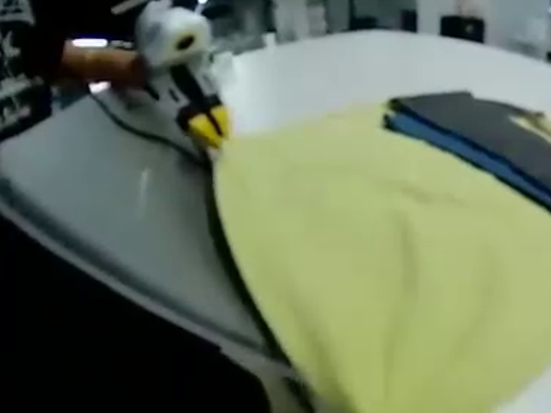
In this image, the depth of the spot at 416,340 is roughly twelve centimetres.
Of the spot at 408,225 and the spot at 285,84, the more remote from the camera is the spot at 285,84.
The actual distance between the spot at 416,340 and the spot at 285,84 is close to sixty-two centimetres.
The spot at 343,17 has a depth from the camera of four hundred eighty-one centimetres.
